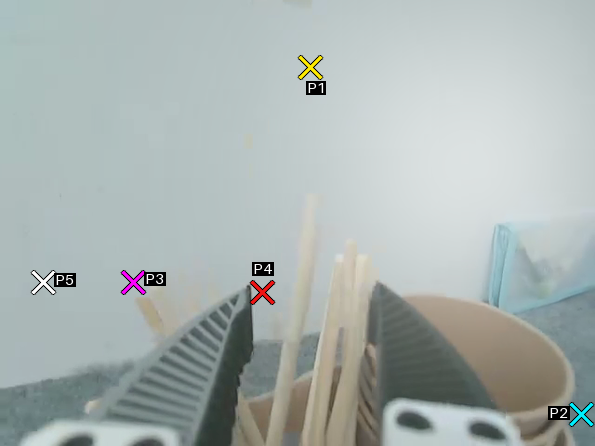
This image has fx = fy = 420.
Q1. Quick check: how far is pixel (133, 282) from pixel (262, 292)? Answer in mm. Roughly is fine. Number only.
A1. 119

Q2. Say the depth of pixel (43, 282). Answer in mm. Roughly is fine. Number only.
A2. 345

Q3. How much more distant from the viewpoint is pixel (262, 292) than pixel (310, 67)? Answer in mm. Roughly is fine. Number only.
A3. 78

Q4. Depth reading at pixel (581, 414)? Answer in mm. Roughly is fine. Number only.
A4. 341

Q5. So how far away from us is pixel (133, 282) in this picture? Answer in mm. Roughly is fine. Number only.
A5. 373

